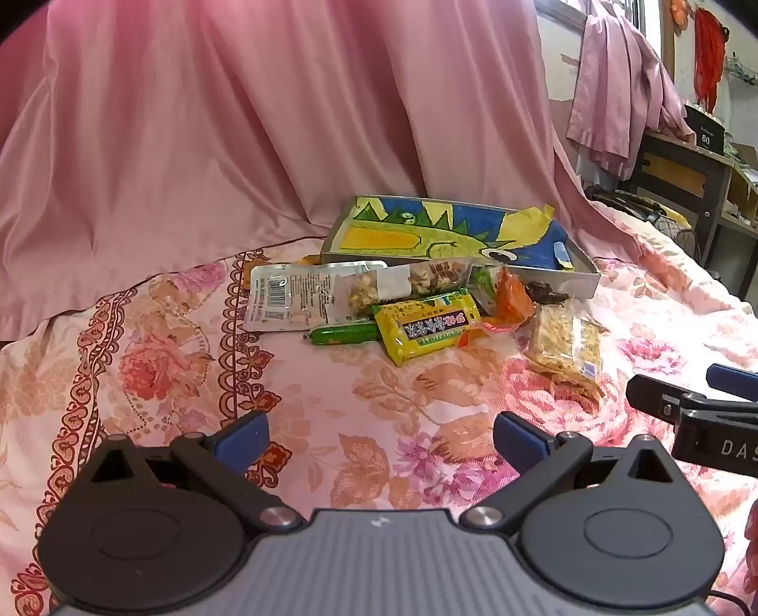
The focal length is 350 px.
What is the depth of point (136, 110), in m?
0.373
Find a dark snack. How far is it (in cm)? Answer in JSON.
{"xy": [545, 293], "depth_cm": 35.8}
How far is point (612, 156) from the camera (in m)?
0.729
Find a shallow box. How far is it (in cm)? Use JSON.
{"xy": [583, 285], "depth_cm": 38.8}
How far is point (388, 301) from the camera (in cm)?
32.3
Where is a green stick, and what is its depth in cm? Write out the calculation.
Pixel: (343, 332)
Opposite edges: (309, 338), (378, 330)
Size in the image = √((378 - 309)² + (338 - 330)²) = 69 px
Real size ≈ 6.3 cm
Distance from the camera = focal length · real size / size in the image = 350 · 6.3 / 69 = 32.0 cm
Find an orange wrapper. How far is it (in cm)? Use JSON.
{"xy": [512, 299], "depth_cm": 31.8}
